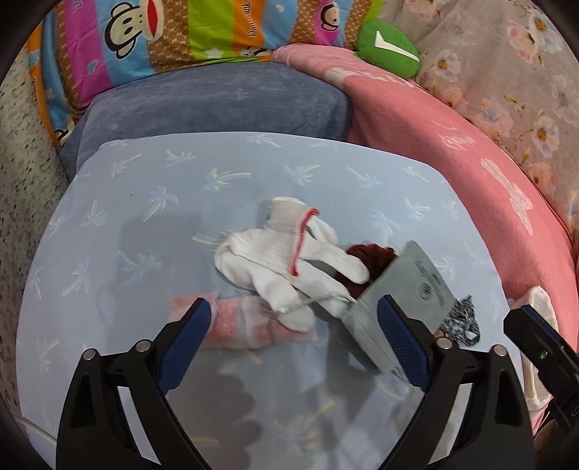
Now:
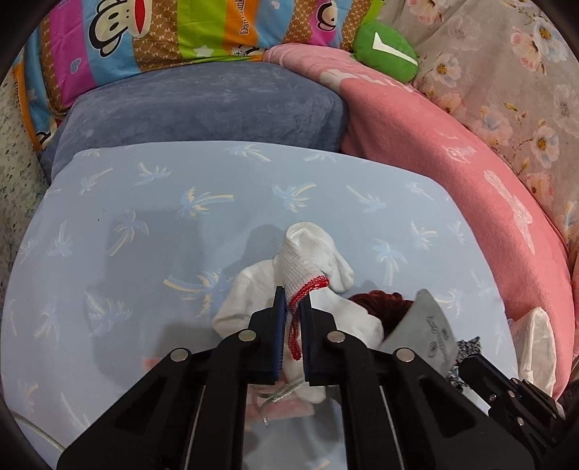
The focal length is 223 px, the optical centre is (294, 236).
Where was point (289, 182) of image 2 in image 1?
[297, 163]
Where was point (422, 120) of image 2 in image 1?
[420, 112]
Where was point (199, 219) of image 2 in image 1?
[222, 191]
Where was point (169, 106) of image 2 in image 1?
[187, 103]
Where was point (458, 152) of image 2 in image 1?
[455, 141]
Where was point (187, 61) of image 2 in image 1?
[199, 62]
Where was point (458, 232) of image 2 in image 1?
[452, 209]
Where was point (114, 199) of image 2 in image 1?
[145, 177]
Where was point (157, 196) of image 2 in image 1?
[185, 174]
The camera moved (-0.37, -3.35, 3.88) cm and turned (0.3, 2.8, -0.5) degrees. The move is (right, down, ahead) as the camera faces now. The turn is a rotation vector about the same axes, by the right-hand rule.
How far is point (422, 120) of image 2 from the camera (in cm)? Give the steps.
Match in image 1: (420, 112)
Lens distortion: too large to triangulate
Depth by eye ≈ 42.4 cm
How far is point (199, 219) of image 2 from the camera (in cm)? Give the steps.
Match in image 1: (222, 191)
Lens distortion: too large to triangulate
Depth by eye ≈ 18.7 cm
